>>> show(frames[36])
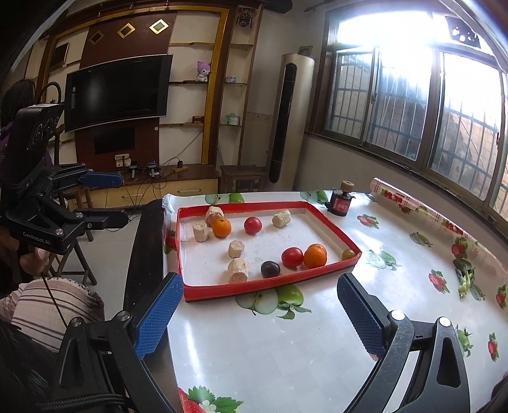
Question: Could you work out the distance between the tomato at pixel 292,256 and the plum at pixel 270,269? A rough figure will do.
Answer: Around 0.04 m

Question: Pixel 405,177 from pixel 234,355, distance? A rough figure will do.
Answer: Around 1.55 m

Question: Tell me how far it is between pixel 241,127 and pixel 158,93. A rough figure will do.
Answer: Around 0.98 m

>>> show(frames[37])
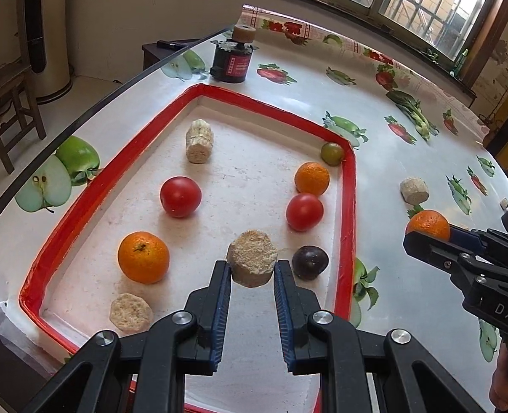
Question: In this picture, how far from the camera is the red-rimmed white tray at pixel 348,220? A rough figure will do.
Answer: Around 0.22 m

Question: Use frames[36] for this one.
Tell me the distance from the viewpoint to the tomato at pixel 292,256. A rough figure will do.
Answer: Around 0.29 m

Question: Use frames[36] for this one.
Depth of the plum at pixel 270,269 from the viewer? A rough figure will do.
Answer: Around 0.27 m

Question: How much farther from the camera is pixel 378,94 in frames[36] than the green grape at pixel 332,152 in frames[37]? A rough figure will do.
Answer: 1.02 m

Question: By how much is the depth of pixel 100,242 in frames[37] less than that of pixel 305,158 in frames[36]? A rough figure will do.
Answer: 2.03 m

